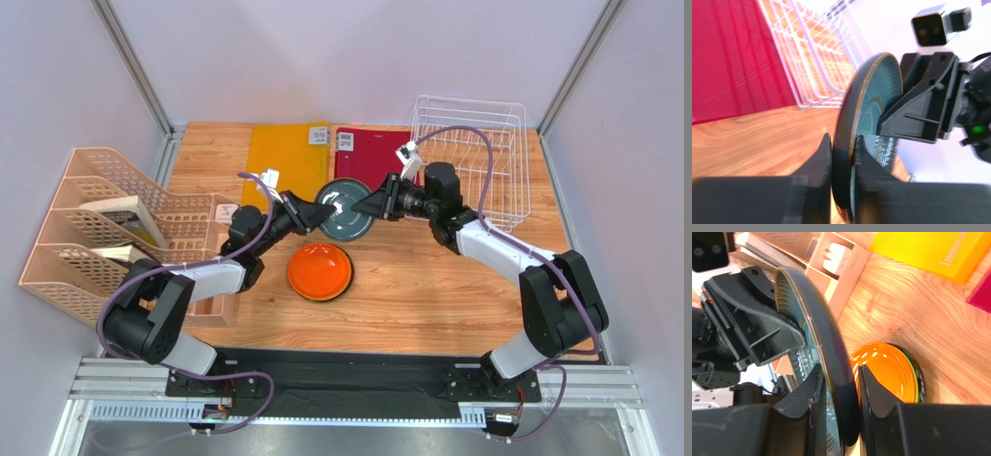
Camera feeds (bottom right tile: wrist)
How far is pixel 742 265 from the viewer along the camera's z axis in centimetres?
54.9

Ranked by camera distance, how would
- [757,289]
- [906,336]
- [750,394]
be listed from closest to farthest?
[757,289] → [906,336] → [750,394]

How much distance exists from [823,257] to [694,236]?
0.28m

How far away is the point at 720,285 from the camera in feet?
0.68

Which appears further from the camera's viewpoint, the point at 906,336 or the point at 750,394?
the point at 750,394

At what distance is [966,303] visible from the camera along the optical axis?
276mm

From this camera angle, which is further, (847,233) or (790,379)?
(790,379)

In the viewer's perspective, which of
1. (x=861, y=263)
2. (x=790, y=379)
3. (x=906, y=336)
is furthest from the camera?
(x=790, y=379)

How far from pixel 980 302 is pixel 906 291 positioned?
0.12m

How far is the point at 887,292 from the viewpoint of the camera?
389 mm

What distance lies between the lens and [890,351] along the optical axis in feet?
1.05

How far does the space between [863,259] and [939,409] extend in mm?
458

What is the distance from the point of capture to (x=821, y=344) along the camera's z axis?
3.78 inches

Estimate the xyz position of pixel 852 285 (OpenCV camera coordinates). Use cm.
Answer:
(2.3, -12.7, 46.7)

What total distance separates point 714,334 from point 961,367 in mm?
317

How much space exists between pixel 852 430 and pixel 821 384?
26 millimetres

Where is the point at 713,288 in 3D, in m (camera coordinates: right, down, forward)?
(-0.124, -0.054, 0.209)

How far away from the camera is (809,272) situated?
1.536ft

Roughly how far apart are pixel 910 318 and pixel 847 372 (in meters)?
0.27

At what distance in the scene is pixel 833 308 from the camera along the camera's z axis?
18.70 inches

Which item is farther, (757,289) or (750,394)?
(750,394)

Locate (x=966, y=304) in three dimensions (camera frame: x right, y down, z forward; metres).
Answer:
(0.163, -0.051, 0.277)

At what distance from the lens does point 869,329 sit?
16.02 inches
